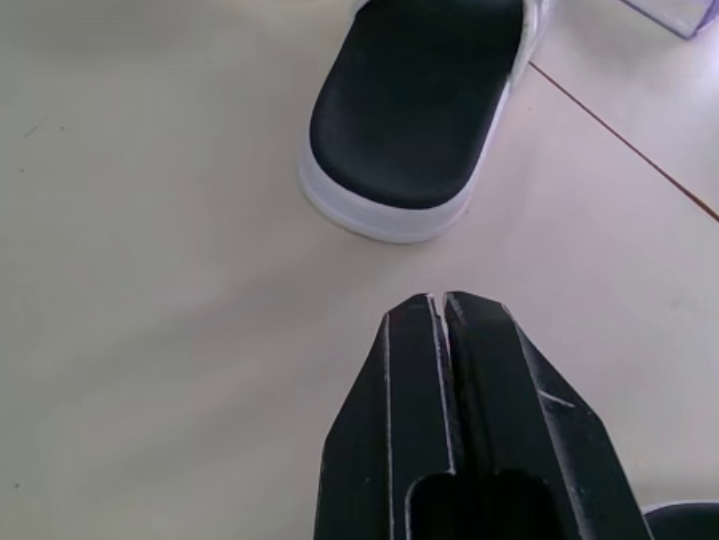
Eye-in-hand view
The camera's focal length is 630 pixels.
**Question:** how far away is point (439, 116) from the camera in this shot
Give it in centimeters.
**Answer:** Point (439, 116) sits about 24.1 centimeters away.

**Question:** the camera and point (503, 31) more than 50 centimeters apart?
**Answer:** No

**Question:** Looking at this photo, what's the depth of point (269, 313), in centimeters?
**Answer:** The camera is 19.9 centimeters from point (269, 313).

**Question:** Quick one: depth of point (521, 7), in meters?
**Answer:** Approximately 0.266 meters.

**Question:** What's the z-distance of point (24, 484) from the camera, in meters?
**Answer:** Approximately 0.163 meters.

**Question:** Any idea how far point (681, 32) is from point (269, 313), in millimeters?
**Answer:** Looks like 301 millimeters.

